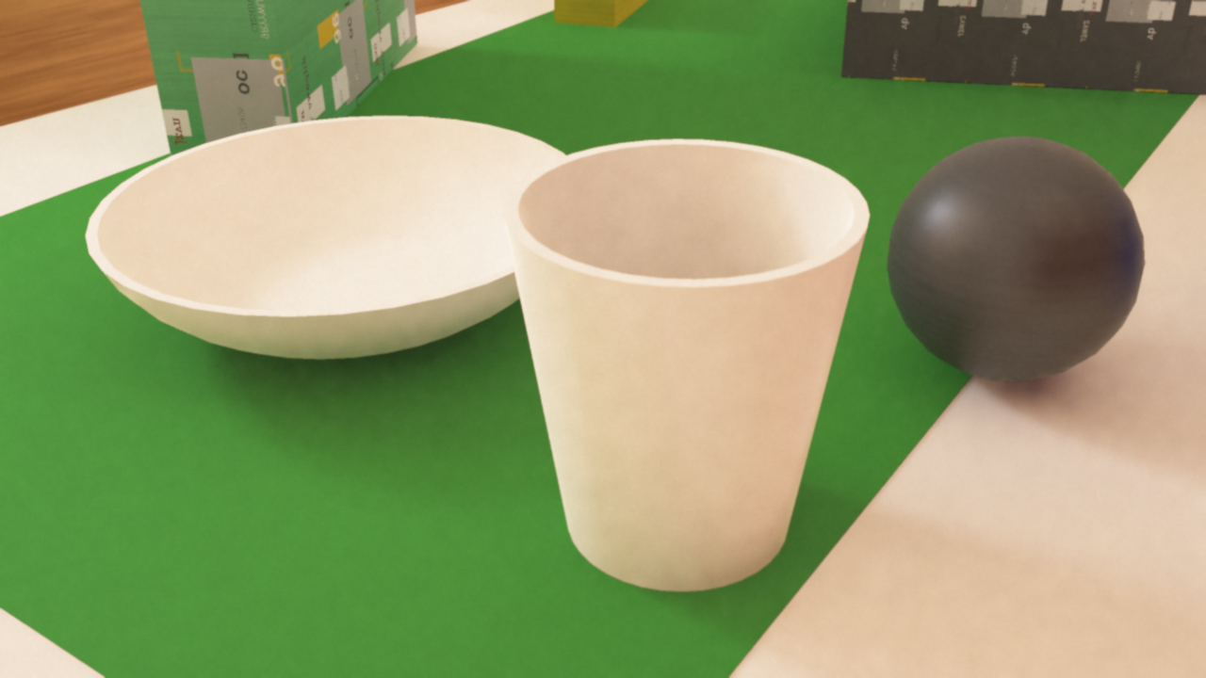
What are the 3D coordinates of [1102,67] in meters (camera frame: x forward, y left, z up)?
(0.556, -0.228, 0.124)

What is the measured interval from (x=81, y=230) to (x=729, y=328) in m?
0.303

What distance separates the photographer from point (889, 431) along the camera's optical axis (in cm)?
32.2

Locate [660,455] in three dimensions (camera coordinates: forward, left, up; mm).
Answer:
(245, -12, -23)

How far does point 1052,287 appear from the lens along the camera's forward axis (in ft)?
0.994

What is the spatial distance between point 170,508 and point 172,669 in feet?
0.186

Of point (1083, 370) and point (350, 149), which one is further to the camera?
point (350, 149)

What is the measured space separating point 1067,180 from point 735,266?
91 millimetres

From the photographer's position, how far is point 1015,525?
11.36 inches

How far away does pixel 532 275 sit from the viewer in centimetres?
23.7

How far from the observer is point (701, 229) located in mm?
288

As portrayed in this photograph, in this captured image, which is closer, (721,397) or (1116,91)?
(721,397)

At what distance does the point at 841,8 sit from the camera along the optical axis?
0.690 metres

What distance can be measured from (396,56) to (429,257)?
0.753 feet

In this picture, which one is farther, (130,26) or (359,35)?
(130,26)

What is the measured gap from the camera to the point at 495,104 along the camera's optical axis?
21.78 inches

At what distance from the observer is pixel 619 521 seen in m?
0.261
